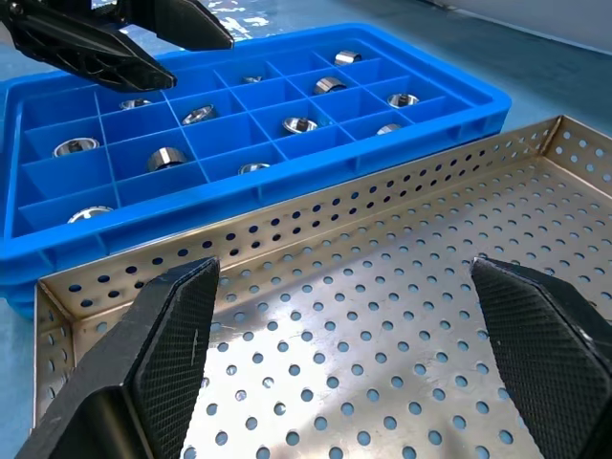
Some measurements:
Query: Depth check: is pixel 520,382 in front of pixel 443,422 from the camera's point of view?
Result: Yes.
Query: Let me know the depth of pixel 293,339. (Unit: cm)
Result: 20.9
Query: Pixel 330,57 from pixel 261,90, distance (cm)?
Result: 12.2
Query: Please report the distance between the lens and pixel 261,90. (Unit: cm)
Result: 36.2
Query: Figure out whether pixel 330,57 or pixel 382,407 is nearer the camera.
Result: pixel 382,407
